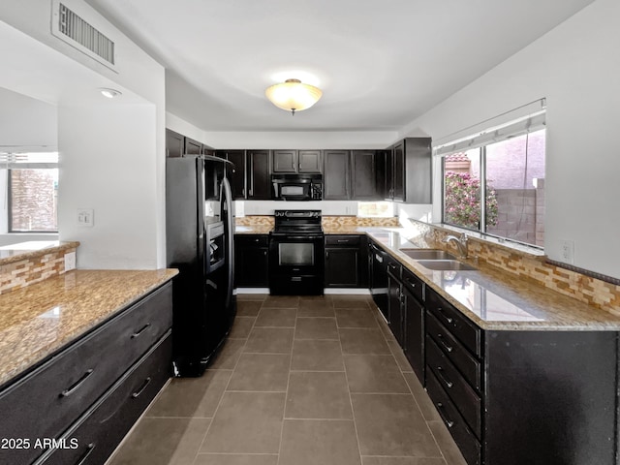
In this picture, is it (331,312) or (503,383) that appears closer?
(503,383)

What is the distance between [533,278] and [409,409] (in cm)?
116

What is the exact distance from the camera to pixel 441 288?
198cm

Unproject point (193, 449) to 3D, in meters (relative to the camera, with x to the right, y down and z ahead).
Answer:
(-0.64, 1.20, 1.88)

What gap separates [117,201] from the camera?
242 centimetres

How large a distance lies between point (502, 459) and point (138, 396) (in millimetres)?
1846

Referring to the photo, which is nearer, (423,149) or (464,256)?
(464,256)

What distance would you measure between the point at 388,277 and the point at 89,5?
2.98m

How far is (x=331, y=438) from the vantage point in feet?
6.48

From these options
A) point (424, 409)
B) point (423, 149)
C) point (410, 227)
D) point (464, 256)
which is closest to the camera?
point (424, 409)

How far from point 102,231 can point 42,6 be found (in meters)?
1.40

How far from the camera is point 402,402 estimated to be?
2326 mm

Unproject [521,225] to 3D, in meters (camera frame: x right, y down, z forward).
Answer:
(1.55, -0.05, 2.49)

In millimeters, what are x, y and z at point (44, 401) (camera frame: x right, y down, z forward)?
(-939, 597, 1201)

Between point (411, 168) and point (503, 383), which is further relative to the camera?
point (411, 168)

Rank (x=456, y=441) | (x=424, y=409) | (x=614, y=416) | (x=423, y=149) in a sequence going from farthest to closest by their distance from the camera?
(x=423, y=149) → (x=424, y=409) → (x=456, y=441) → (x=614, y=416)

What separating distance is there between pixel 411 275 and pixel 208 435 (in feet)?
5.69

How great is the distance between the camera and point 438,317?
2.05 metres

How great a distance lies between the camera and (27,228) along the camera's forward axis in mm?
3727

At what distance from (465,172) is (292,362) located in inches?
97.4

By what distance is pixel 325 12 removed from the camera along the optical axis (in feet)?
5.92

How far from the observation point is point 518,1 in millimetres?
1694

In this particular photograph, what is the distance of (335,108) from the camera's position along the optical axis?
375 cm
